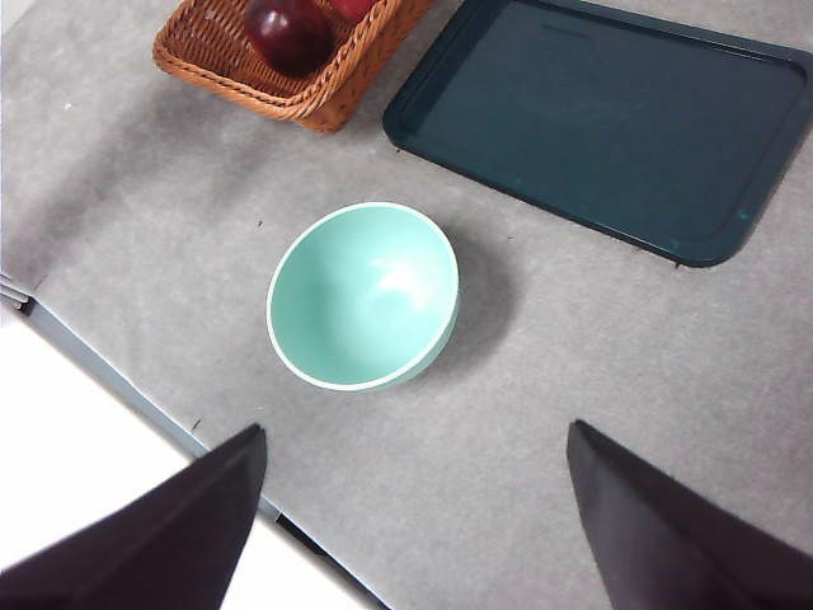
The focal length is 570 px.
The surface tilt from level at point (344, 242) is 66 degrees.
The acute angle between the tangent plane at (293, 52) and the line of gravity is 4 degrees.
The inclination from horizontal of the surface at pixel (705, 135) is 1 degree.
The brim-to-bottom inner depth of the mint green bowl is 5.3cm.
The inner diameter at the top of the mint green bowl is 11.2cm.
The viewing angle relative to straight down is 29 degrees.
